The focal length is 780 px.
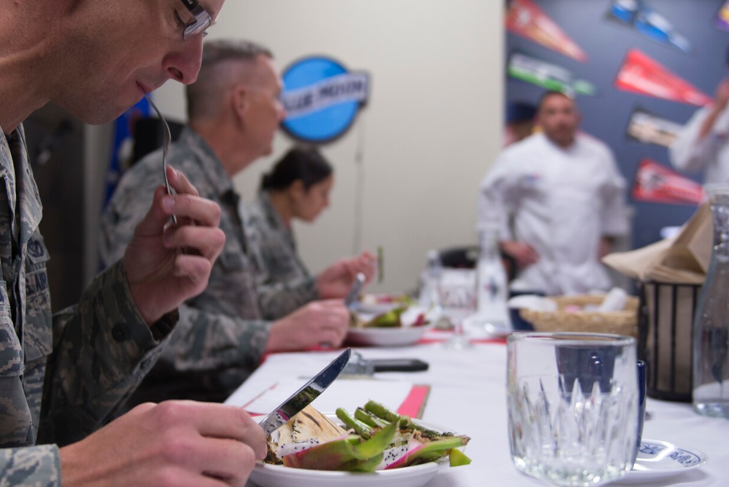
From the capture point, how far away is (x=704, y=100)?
635cm

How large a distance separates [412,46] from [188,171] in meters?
2.42

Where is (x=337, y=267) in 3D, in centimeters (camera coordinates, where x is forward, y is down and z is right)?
(229, 7, -8)

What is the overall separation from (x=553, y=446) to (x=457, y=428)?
48 centimetres

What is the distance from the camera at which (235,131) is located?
2.29 metres

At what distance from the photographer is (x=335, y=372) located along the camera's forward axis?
0.72m

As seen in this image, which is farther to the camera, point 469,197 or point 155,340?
point 469,197

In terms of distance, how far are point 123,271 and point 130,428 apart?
0.51 metres

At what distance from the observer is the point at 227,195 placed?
2.13m

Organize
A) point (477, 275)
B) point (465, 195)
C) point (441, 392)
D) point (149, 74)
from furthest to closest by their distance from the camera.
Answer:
1. point (465, 195)
2. point (477, 275)
3. point (441, 392)
4. point (149, 74)

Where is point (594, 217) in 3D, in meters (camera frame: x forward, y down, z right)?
(4.65, -0.15, 1.33)

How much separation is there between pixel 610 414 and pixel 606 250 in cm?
476

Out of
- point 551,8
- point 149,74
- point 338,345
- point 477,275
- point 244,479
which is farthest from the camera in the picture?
point 551,8

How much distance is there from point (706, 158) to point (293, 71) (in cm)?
247

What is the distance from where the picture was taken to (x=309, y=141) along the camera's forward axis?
4.21 m

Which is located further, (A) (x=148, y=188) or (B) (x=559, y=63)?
(B) (x=559, y=63)

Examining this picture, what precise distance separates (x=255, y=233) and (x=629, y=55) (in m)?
4.43

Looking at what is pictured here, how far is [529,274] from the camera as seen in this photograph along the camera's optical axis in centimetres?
450

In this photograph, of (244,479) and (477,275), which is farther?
(477,275)

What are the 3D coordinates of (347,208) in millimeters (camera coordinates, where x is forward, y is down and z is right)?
(4226, -194, -97)

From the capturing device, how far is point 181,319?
1.73m

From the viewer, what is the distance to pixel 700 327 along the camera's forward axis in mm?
1111

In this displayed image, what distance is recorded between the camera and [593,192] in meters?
4.64
